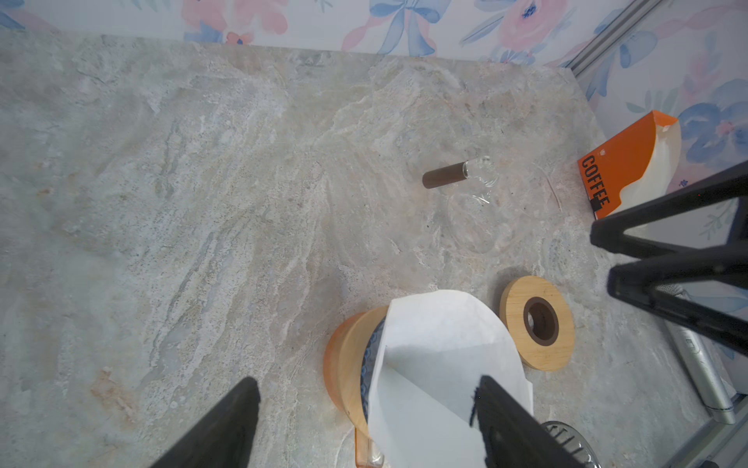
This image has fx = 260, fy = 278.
Input: Would lining up on the brown handle at 445,178 mean heading right?
Output: Yes
Input: Would lining up on the dripper at 351,365 mean heading right?
Output: No
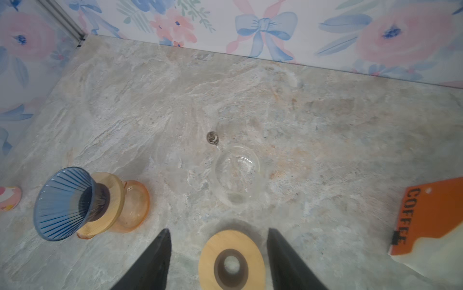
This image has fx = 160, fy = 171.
Input: Would lining up on the brown handle at 212,138 mean heading right?
Output: No
Input: Would lining up on the blue ribbed dripper at 64,203 mean heading right?
Output: No
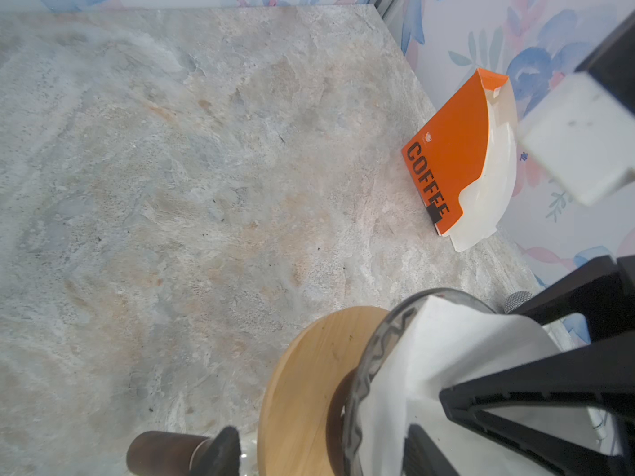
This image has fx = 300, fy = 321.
Input: Would lining up on the orange filter box at 454,151 mean heading right?
Output: Yes
Input: Would lining up on the brown handle at 159,456 mean heading right?
Output: No
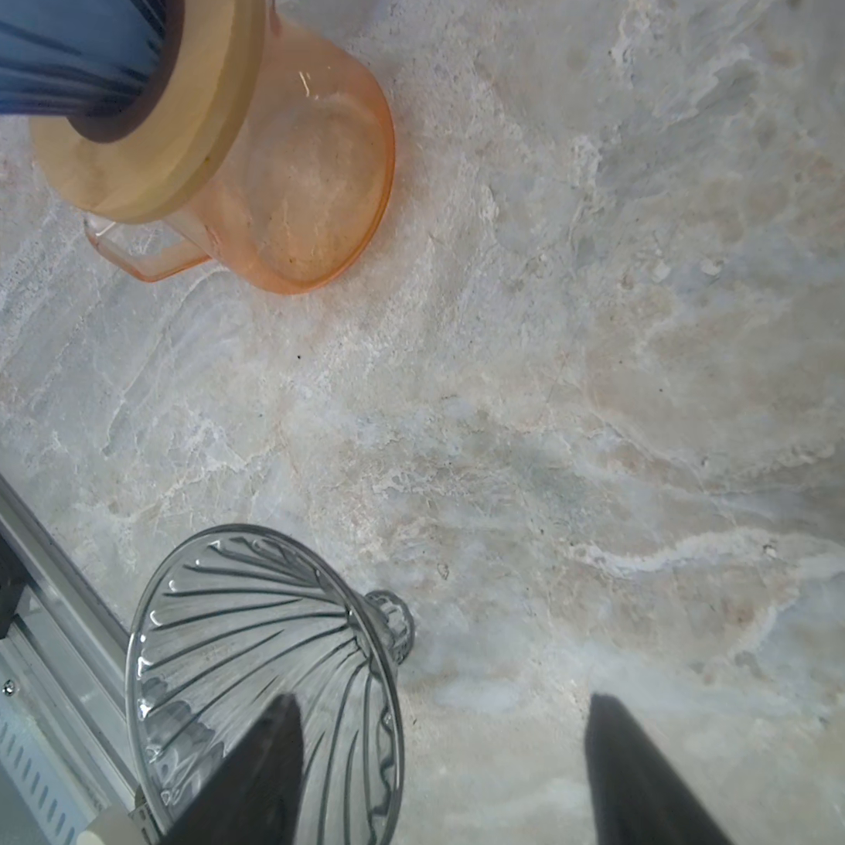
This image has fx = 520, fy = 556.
Input: Would lining up on the dark blue ribbed dripper at 21,50 mean heading right?
Output: No
